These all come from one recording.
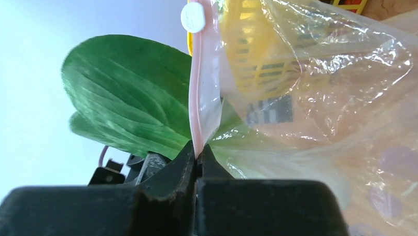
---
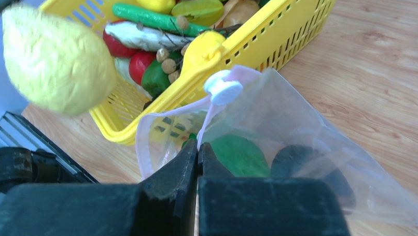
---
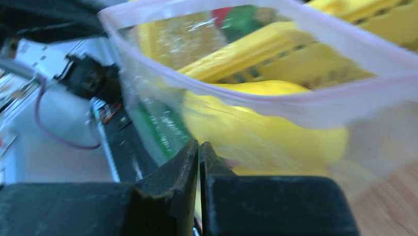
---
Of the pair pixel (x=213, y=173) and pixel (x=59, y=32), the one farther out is pixel (x=59, y=32).
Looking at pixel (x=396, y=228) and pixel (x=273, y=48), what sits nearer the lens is pixel (x=273, y=48).
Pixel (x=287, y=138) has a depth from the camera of fifteen centimetres.
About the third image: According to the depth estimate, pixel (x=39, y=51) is forty-one centimetres from the camera.
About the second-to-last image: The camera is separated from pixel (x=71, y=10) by thirty-nine centimetres.
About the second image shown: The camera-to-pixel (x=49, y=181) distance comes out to forty-nine centimetres.
